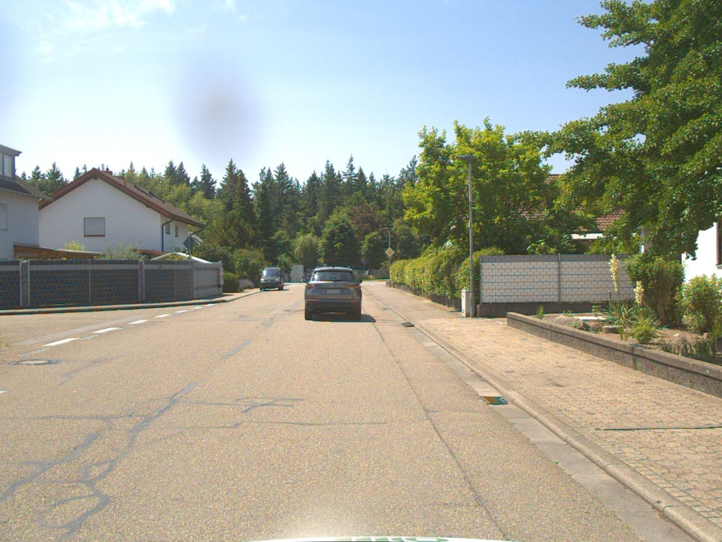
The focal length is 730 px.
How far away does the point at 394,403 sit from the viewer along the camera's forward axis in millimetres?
8471

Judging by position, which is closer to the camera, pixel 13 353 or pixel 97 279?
pixel 13 353

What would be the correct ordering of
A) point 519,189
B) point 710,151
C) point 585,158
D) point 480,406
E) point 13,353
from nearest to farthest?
point 480,406, point 710,151, point 585,158, point 13,353, point 519,189

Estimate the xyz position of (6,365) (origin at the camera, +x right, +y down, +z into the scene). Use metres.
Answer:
(-5.79, 1.47, 11.86)

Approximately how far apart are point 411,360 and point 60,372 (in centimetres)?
558

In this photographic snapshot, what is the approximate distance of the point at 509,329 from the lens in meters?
17.3

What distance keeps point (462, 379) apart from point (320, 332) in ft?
25.9

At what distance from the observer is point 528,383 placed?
968 centimetres

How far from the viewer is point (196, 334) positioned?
17.3 meters

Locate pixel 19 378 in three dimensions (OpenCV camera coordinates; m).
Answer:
(-4.93, 1.48, 10.44)

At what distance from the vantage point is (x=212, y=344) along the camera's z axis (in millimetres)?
14738

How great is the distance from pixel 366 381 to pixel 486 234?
59.6 ft

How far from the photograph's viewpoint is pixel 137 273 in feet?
110

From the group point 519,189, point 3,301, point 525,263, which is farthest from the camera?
point 3,301

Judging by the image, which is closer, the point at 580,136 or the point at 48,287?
the point at 580,136

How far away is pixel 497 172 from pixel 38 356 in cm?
1769

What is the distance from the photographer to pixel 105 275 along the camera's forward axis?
1276 inches

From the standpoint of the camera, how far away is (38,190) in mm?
43075

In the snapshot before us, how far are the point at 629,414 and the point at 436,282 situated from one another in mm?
23295

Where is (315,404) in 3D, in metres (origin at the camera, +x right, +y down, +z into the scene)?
(-0.52, 1.45, 8.31)

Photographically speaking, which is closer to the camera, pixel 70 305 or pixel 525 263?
pixel 525 263

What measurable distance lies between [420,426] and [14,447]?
3.69 meters

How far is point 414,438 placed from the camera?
21.6ft
